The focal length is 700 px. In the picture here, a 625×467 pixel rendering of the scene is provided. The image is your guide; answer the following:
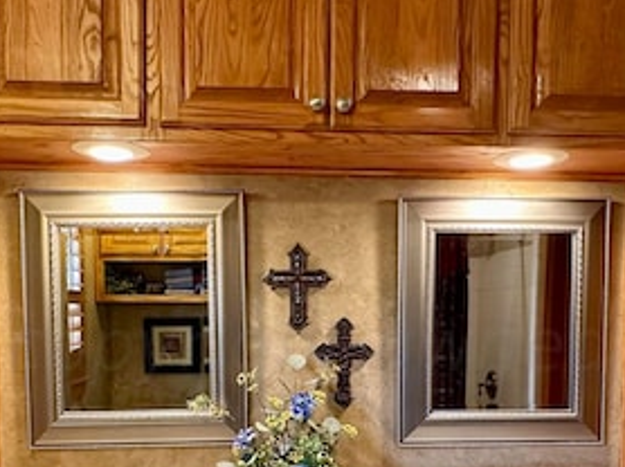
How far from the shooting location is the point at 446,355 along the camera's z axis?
1.89 metres

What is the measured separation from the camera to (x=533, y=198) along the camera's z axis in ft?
6.38

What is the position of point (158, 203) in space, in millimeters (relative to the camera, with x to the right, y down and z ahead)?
(-408, -71, 1885)

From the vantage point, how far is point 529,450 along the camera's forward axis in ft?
6.18

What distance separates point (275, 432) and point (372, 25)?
39.1 inches

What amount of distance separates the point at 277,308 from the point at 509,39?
86cm

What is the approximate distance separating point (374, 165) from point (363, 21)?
391 mm

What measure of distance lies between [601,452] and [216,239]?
123 centimetres

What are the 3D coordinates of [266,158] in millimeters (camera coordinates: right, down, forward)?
(-113, -175, 1765)

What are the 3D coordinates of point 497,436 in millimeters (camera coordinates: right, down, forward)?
(518, 568, 1871)

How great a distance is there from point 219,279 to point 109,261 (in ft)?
0.98

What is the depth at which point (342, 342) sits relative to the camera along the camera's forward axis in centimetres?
189

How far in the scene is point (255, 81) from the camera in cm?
156

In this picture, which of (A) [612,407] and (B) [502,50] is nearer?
(B) [502,50]

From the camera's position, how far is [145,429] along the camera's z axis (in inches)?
71.8

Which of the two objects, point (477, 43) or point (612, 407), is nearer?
point (477, 43)

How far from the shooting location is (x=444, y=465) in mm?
1866

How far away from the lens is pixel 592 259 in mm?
1944

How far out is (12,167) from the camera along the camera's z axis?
1.87 m

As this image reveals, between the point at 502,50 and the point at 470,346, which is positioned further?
the point at 470,346

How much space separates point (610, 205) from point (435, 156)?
0.59 meters
